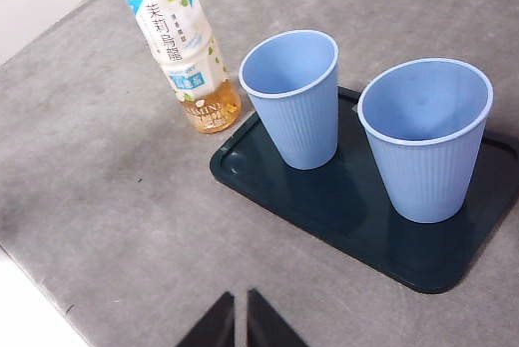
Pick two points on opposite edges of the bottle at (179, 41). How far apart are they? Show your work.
Physical size ≈ 6.3 cm
Edges: (153, 55), (210, 26)
Apparent size = √((210 − 153)² + (55 − 26)²) = 64 px
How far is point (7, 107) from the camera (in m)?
0.696
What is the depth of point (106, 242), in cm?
46.4
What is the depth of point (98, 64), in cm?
68.8
